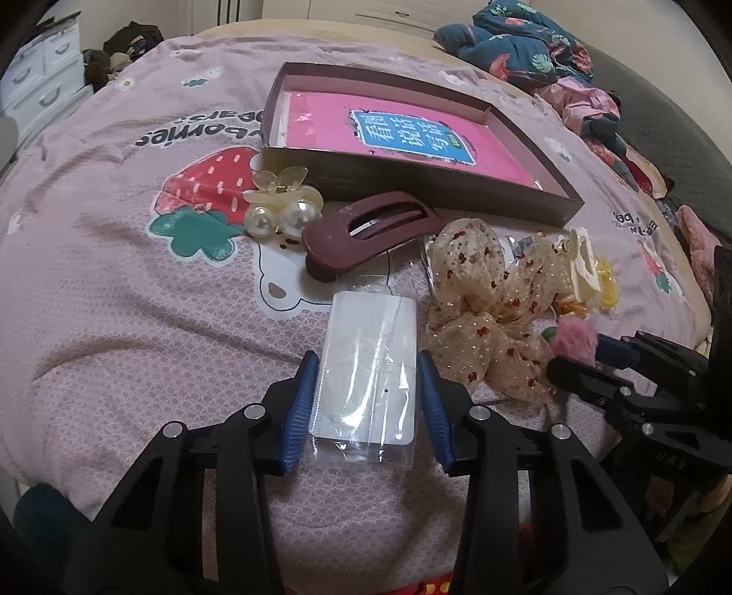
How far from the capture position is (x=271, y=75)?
26.9 cm

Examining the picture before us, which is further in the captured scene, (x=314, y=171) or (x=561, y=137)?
(x=561, y=137)

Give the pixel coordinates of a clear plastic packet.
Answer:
(366,370)

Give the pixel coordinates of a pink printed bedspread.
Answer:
(114,320)

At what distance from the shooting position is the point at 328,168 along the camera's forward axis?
15.2 cm

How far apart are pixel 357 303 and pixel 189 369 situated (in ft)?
0.270

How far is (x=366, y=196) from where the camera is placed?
0.176 metres

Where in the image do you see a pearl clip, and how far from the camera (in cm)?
[279, 202], 14.1 cm

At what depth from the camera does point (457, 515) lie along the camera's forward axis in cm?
9.8

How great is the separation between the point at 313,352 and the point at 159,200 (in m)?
0.146

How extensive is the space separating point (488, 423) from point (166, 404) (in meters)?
0.123

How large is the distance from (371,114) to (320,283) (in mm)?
228

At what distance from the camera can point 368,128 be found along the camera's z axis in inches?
9.41

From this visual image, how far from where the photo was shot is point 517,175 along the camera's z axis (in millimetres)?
274

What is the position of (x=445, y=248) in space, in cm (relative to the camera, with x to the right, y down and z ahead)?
(3.6, -2.0, 12.4)

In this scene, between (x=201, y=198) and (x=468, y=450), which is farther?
(x=201, y=198)

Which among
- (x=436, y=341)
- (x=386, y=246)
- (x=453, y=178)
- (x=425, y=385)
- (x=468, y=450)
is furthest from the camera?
(x=453, y=178)

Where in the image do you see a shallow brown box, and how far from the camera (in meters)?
[425,179], 0.169 meters

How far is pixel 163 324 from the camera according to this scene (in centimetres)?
10.7

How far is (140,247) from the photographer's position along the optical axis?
121 millimetres

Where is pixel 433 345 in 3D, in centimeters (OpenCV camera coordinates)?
(3.0, 2.3, 11.9)
